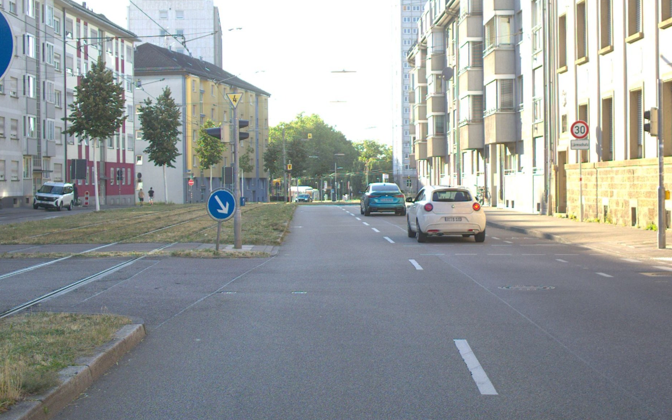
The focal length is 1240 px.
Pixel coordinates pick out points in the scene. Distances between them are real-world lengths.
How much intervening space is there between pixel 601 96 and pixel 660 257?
1559 centimetres

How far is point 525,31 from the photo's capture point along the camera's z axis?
5349 cm

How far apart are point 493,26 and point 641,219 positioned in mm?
29962

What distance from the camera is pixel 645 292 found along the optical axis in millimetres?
16776

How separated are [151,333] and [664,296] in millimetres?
7548

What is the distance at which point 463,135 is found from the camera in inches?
3025

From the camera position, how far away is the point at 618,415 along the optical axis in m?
8.17

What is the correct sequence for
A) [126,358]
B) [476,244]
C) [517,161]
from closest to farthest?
[126,358]
[476,244]
[517,161]

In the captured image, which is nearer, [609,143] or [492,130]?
[609,143]

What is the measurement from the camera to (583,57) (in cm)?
4204

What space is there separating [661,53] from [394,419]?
87.2 feet

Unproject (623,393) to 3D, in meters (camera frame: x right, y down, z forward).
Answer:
(2.10, 1.33, 9.02)

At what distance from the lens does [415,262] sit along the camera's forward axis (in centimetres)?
2317

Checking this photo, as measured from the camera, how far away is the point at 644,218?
113 feet

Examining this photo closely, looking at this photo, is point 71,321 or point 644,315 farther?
point 644,315

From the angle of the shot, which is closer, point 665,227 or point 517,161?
point 665,227

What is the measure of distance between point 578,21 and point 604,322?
30801mm

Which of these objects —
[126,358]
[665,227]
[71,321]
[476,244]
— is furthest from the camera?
[665,227]

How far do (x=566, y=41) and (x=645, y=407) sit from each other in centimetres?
3791

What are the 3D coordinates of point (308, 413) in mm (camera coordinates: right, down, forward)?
(-180, 1327, 8120)

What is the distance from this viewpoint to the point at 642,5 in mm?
34820

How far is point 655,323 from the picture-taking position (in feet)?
43.3

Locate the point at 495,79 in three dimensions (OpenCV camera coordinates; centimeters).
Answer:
(811, -660, 6303)
